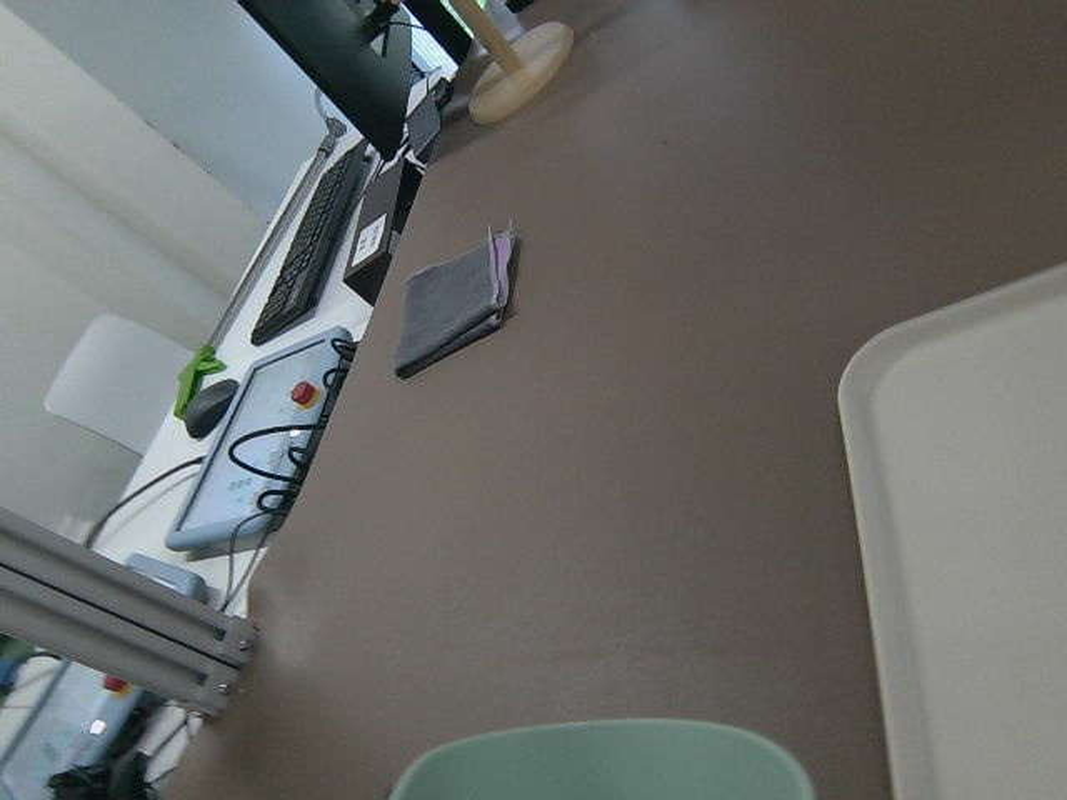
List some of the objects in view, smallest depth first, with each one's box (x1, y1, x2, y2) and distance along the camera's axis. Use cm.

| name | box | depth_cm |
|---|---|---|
| white tray | [839, 265, 1067, 800] | 34.8 |
| folded gray cloth | [395, 230, 513, 378] | 64.8 |
| wooden stand | [452, 0, 574, 123] | 95.6 |
| black box | [343, 160, 422, 305] | 96.8 |

